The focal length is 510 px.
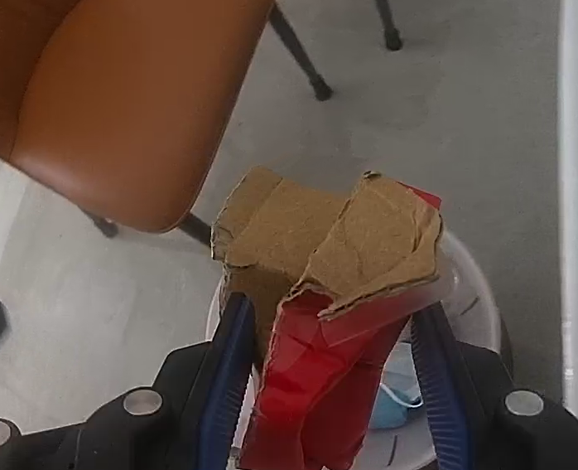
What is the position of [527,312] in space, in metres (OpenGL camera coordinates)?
(0.430, -0.151, -0.852)

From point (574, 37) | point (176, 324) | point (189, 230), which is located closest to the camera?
point (574, 37)

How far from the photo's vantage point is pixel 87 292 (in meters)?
1.168

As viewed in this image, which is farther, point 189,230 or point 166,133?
point 189,230

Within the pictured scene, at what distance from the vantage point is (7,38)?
2.353ft

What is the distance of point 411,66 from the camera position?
1055mm

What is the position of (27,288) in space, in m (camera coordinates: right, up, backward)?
(-0.701, -0.157, -1.241)

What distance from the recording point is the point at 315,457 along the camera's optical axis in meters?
0.109

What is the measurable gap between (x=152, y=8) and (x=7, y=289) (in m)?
0.946

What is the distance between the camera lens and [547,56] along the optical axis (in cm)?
96.1

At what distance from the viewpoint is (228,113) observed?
649 millimetres

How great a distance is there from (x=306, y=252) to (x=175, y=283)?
1.027 meters

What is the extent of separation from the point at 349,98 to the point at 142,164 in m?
0.588

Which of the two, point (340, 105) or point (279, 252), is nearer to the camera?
point (279, 252)

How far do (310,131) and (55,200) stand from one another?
72.5 cm

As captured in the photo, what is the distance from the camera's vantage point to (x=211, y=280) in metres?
1.076

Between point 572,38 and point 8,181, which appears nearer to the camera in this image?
point 572,38

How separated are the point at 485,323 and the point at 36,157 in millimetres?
659

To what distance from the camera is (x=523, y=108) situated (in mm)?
951

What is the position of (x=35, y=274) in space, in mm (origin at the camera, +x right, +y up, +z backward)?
(-677, -120, -1243)

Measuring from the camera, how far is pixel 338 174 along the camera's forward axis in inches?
40.99

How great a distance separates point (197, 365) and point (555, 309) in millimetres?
908

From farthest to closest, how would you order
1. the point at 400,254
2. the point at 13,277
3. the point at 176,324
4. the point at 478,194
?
the point at 13,277 → the point at 176,324 → the point at 478,194 → the point at 400,254
